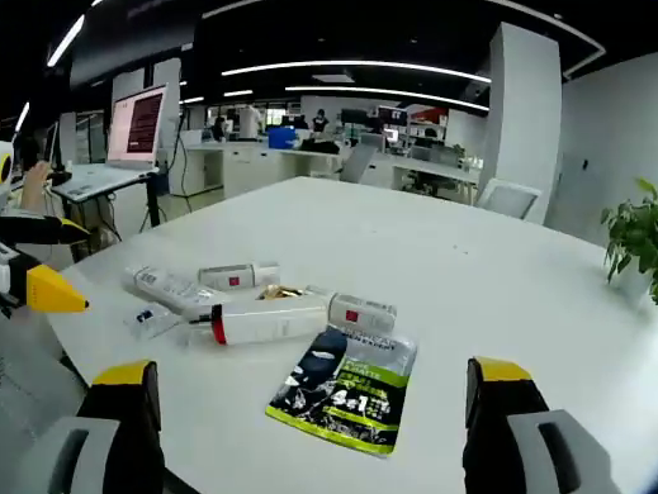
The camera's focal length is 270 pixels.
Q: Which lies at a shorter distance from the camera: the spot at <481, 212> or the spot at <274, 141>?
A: The spot at <481, 212>
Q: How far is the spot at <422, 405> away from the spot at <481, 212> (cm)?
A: 96.6 cm
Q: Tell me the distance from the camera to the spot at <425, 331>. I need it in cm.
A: 32.5 cm
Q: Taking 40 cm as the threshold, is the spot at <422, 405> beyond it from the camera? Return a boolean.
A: False
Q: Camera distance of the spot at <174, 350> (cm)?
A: 25.0 cm
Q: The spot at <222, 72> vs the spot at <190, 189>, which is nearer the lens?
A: The spot at <190, 189>
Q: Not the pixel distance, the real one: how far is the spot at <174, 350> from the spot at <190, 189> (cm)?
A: 358.4 cm
